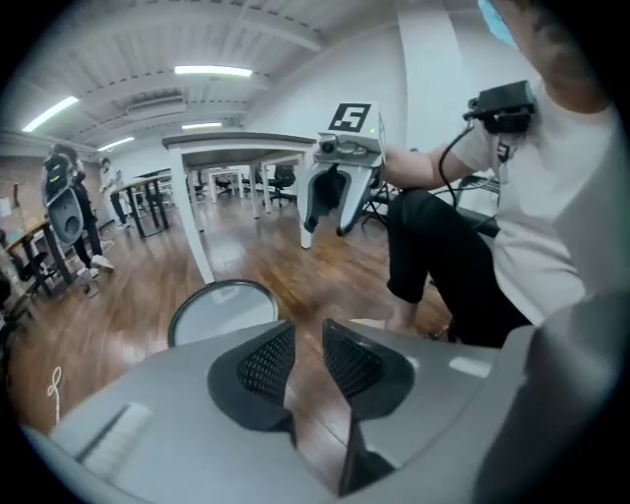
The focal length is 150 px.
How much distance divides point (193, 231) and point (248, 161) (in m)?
1.090

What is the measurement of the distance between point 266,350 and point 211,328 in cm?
28.9

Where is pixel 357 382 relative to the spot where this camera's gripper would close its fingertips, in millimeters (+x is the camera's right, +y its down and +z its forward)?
(17, 21, -44)

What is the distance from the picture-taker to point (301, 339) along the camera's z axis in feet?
1.521

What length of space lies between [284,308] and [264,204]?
207.5 cm

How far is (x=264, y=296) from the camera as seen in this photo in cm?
31.2

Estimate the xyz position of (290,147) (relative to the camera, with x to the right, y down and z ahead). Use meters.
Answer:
(-0.107, -0.499, 0.622)

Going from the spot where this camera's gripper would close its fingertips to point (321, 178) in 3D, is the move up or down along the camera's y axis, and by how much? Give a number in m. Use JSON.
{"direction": "up", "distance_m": 0.161}

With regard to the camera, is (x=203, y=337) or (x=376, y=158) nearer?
(x=376, y=158)

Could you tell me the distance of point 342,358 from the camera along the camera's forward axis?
7.7 cm

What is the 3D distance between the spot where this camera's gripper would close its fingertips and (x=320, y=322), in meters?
0.463

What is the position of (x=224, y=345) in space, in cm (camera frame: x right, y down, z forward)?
(-4.4, 4.7, 6.0)

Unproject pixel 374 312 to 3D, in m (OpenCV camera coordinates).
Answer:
(0.248, 0.250, 0.553)

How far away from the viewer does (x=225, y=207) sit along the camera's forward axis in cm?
234.7

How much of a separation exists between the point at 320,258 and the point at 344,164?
0.748 m

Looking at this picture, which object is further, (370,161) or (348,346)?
(370,161)

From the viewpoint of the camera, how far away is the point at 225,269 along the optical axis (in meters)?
0.813

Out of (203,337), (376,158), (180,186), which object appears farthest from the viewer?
(180,186)

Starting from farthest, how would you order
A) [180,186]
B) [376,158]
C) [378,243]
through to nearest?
[378,243], [180,186], [376,158]

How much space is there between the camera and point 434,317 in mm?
509

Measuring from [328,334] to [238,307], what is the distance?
0.298 m

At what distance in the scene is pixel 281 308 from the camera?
0.583 m

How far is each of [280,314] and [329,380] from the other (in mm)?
301

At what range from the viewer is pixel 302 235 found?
3.326 ft

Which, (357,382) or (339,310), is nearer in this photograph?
(357,382)

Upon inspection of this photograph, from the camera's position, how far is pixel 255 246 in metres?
1.064

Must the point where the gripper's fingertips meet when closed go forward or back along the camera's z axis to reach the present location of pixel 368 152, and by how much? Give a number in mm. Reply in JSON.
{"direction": "forward", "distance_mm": 69}
